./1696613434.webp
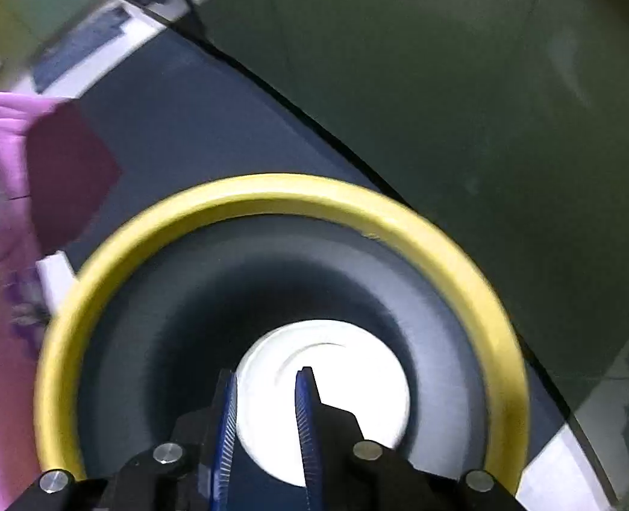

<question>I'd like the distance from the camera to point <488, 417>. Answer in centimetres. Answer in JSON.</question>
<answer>{"result_cm": 13.3}</answer>
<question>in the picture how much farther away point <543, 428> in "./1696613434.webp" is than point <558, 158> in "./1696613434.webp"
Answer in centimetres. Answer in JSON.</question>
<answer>{"result_cm": 35.0}</answer>
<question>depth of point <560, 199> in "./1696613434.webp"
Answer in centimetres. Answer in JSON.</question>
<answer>{"result_cm": 36.3}</answer>
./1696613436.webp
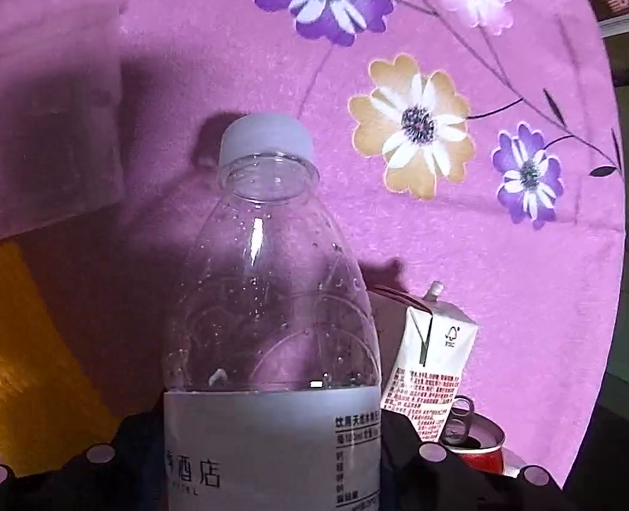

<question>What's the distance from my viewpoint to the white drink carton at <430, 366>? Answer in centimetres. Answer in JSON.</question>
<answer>{"result_cm": 11.9}</answer>
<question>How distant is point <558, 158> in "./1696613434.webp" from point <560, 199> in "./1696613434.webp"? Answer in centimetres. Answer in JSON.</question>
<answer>{"result_cm": 5.9}</answer>
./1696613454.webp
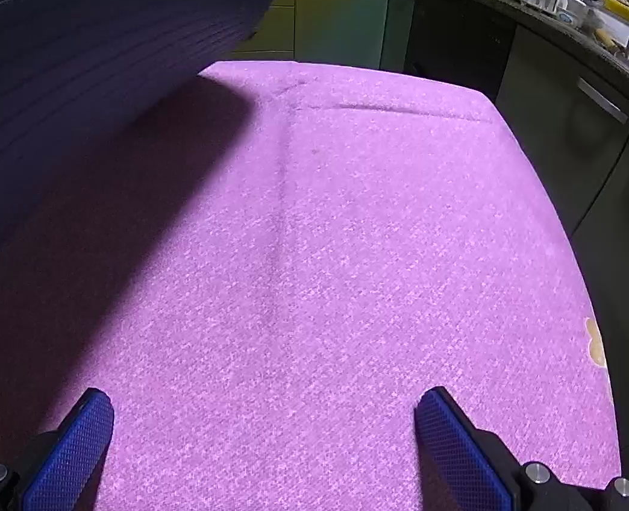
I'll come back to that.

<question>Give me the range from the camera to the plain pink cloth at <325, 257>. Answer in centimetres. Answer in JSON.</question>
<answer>{"result_cm": 14.8}</answer>
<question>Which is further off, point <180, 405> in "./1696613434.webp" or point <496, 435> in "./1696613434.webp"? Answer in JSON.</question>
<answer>{"result": "point <180, 405> in \"./1696613434.webp\""}</answer>
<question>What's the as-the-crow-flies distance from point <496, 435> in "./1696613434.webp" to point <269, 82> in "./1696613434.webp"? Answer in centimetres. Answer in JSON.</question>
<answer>{"result_cm": 93.8}</answer>
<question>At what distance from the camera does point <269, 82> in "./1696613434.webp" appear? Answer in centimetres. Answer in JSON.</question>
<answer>{"result_cm": 88.6}</answer>
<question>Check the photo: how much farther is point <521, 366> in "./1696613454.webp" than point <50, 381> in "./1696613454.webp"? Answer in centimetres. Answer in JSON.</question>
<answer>{"result_cm": 2.4}</answer>
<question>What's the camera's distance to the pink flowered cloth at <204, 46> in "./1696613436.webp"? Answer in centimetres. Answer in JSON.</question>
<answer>{"result_cm": 12.5}</answer>
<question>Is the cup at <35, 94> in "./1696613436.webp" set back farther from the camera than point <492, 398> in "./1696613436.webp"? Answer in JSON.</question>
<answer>{"result": false}</answer>
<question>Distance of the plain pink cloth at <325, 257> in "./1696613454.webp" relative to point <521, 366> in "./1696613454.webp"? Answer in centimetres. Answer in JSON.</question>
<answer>{"result_cm": 9.1}</answer>
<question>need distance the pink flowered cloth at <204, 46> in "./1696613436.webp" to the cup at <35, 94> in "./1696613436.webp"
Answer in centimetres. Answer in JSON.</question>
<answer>{"result_cm": 6.9}</answer>
